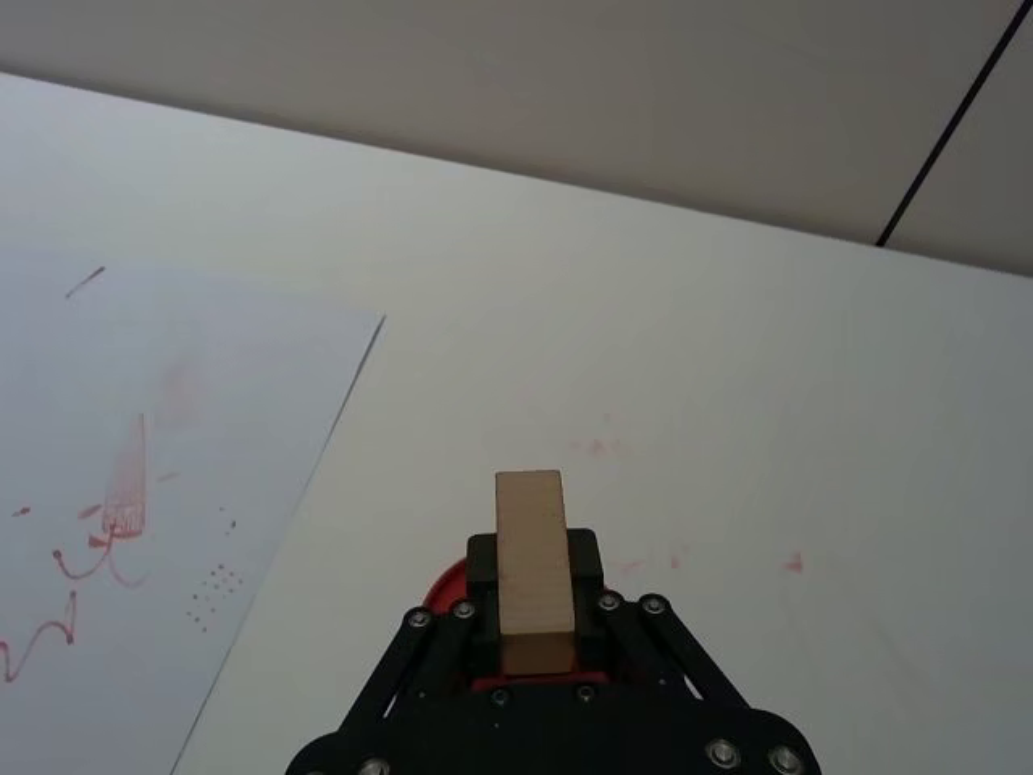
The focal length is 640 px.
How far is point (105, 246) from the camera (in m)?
0.28
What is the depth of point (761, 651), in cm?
20.9
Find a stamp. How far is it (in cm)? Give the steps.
Pixel: (533, 549)
Opposite edges: (498, 575), (570, 572)
Apparent size = √((570 − 498)² + (575 − 572)²) = 72 px
Actual size ≈ 1.7 cm
Distance = focal length × actual size / apparent size = 640 × 1.7 / 72 = 15.1 cm
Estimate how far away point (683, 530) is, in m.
0.23
